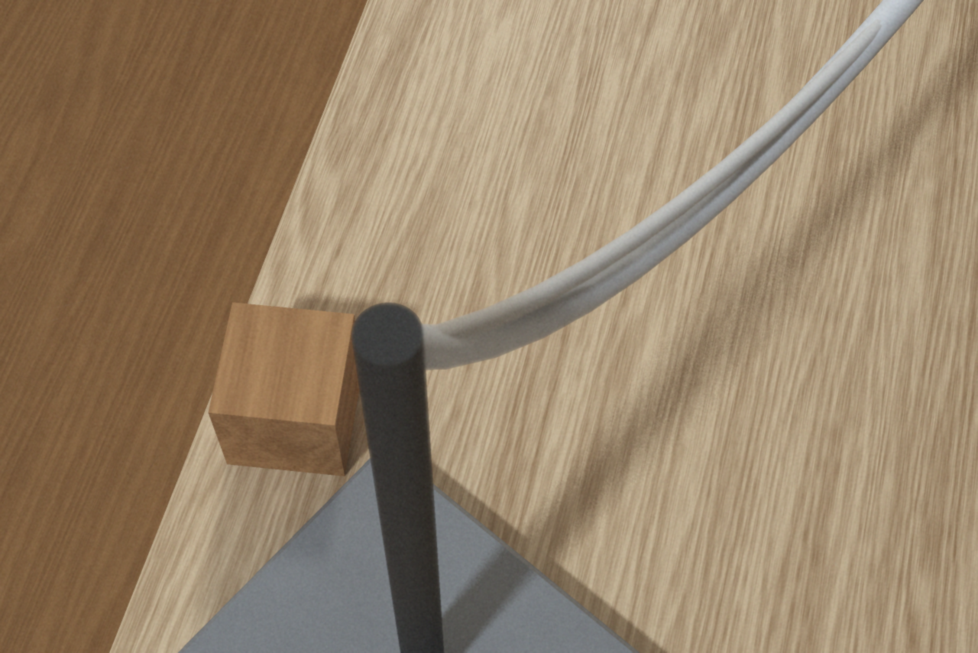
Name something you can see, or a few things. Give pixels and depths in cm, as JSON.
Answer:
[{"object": "cube", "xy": [286, 389], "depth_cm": 47.8}]

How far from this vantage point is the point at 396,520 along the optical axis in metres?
0.335

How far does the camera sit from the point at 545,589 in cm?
47.4

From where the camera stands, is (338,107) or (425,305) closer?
(425,305)

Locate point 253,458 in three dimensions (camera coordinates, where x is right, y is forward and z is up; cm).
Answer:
(-8.0, 50.3, -4.5)

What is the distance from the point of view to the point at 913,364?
0.531 meters

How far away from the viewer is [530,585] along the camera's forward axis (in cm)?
47.4

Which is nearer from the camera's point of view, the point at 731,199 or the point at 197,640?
the point at 731,199

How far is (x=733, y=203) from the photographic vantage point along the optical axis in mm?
564

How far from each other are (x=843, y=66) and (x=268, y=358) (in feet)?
0.667

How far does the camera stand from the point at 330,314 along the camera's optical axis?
49.2cm

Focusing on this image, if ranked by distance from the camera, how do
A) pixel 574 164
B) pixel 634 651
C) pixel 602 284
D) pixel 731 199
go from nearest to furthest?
pixel 602 284, pixel 731 199, pixel 634 651, pixel 574 164

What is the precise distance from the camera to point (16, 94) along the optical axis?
1.595m

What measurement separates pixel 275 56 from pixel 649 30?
42.36 inches

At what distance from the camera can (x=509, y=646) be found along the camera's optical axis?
1.524 ft

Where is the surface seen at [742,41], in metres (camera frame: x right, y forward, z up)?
(0.103, 0.603, 0.116)

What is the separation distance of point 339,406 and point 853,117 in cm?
24.5

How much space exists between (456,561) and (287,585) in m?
0.055
